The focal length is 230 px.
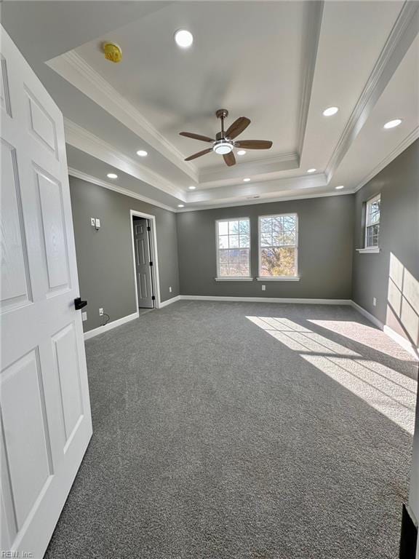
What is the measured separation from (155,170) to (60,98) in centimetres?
196

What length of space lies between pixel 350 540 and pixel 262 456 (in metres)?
0.50

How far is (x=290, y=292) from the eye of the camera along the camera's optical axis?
5457 mm

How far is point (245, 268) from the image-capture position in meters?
5.81

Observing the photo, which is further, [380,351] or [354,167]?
[354,167]

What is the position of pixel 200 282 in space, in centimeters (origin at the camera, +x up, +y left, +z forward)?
(-9, 25, 622)

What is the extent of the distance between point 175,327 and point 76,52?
11.3ft

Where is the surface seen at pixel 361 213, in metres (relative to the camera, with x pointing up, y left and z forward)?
(1.25, -2.90, 4.34)

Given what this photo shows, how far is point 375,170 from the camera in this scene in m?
3.59

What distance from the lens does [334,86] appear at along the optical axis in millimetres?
2023

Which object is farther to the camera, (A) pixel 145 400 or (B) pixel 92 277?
(B) pixel 92 277

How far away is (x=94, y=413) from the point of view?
6.05ft

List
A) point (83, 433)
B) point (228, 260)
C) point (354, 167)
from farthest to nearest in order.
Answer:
point (228, 260) > point (354, 167) > point (83, 433)

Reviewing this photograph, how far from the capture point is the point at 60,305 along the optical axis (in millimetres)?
1206

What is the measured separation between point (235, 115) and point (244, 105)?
0.65ft

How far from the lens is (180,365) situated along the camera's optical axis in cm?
259

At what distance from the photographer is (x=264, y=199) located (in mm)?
5293

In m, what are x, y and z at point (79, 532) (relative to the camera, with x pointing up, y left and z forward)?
(-1.14, 0.59, 1.03)

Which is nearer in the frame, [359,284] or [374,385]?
[374,385]

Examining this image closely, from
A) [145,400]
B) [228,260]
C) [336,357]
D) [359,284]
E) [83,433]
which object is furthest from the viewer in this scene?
[228,260]

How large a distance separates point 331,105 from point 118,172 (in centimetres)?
282

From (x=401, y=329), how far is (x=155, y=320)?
3.84 metres

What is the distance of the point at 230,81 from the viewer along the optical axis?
222 cm
